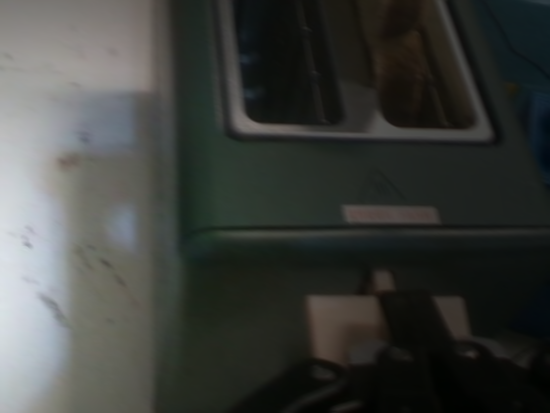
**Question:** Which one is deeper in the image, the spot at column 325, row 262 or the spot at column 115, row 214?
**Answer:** The spot at column 115, row 214.

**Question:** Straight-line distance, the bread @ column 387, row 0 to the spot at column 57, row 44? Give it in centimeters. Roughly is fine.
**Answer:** 29 cm.

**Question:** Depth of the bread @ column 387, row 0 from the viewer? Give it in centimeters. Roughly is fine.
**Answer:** 23 cm.

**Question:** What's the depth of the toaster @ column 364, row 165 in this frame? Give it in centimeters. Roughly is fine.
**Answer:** 23 cm.

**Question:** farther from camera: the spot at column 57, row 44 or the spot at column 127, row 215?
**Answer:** The spot at column 57, row 44.

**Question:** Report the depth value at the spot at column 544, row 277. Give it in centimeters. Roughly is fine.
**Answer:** 25 cm.

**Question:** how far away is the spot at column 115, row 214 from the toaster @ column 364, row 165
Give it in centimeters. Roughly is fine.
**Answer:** 20 cm.

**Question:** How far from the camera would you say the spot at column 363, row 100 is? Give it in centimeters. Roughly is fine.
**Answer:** 25 cm.

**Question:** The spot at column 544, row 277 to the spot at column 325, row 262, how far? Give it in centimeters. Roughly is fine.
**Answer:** 8 cm.

